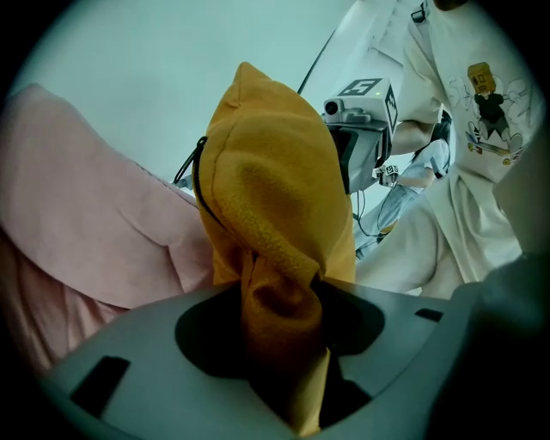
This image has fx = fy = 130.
### Which is nearer in depth, the spot at (306, 238) or the spot at (338, 108)?
spot at (306, 238)

### the depth at the spot at (301, 135)? [m]
0.068

### Say whether the spot at (259, 149) is located less than 0.085 m from the camera that shot this.
Yes

### Between the spot at (306, 238) and the spot at (301, 135), how far is it? [m]
0.060

### Where along the depth axis is the spot at (274, 102), counting from the camera? [m]
0.071

### What depth would a depth sensor at the camera report for the spot at (268, 110)? [m]
0.069

